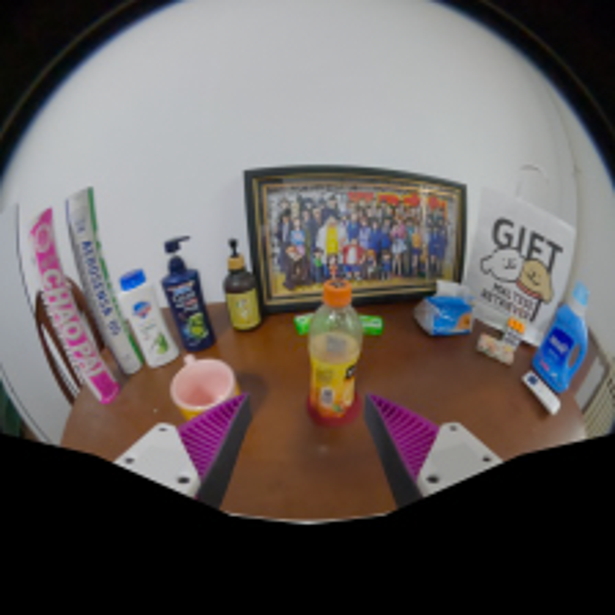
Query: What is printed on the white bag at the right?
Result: It has the word GIFT in large dark letters above a drawing of cartoon dogs, with smaller lettering beside them.
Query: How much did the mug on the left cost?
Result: I can't tell what the mug cost from a photo.
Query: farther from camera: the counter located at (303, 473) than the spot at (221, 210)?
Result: No
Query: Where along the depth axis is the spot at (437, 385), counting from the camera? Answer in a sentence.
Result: The estimated depth of the spot at (437, 385) from the camera is 380mm.
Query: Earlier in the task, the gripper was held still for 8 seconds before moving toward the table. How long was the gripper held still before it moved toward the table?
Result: It was held still for 8 seconds.
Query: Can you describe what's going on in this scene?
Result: A gripper with two purple ridged jaws is held over a brown table, with an orange-capped drink bottle standing between and just beyond the jaws. Around it are a mug, several pump and squeeze bottles, long tube-like packages, a blue packet and a white bag. A framed group photo stands at the back near a plain white wall.
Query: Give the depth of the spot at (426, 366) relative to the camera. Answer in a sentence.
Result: The distance between the lens and the spot at (426, 366) is 425mm.
